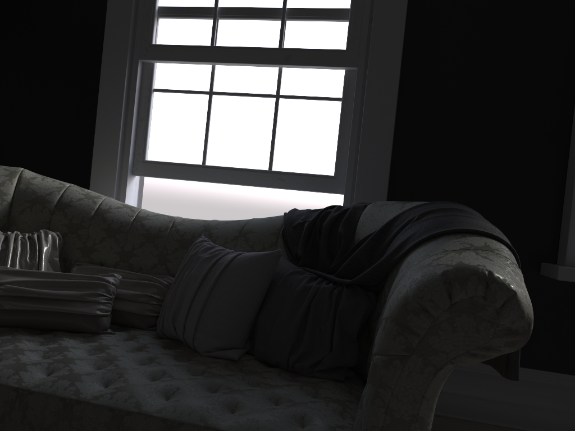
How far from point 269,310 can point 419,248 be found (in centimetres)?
66

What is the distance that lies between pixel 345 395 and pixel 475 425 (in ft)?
4.62

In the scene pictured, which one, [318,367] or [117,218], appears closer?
[318,367]

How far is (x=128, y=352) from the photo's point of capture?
6.10ft

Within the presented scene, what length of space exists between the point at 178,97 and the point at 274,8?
801 millimetres

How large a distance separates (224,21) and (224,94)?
433 mm

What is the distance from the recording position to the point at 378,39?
9.09 feet

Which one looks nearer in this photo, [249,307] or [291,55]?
[249,307]

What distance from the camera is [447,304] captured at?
3.94ft

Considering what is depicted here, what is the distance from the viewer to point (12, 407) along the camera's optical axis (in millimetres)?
1493

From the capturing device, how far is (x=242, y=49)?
2.97 metres

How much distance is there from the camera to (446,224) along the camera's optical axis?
1619 millimetres

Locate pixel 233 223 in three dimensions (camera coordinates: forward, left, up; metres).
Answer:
(2.51, 0.27, 0.01)

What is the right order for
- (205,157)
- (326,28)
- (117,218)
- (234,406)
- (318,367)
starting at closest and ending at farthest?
(234,406) < (318,367) < (117,218) < (326,28) < (205,157)

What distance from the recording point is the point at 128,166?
312 cm

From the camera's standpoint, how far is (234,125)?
306 cm

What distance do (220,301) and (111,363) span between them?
0.45 metres

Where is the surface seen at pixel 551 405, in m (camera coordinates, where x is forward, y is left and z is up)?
(2.68, -1.42, -0.97)

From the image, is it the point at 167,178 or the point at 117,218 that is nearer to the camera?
the point at 117,218

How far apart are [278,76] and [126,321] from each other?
167 centimetres

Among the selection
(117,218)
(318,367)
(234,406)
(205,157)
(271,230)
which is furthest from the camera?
(205,157)

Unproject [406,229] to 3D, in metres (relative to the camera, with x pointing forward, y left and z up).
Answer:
(1.76, -0.42, -0.01)

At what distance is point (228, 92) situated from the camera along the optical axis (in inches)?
121
